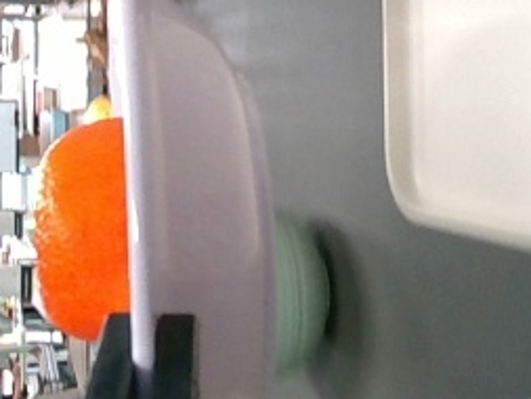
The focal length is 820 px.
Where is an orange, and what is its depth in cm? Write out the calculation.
Position in the image: (82, 200)
Opposite edges: (76, 130), (83, 337)
Size in pixels = sqrt((83 - 76)^2 + (337 - 130)^2) = 207 px
Actual size ≈ 5.3 cm
Distance = focal length * actual size / size in pixels = 820 * 5.3 / 207 = 21.0 cm
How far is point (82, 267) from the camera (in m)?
0.195
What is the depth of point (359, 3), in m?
0.533
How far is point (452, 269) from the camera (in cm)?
42.1
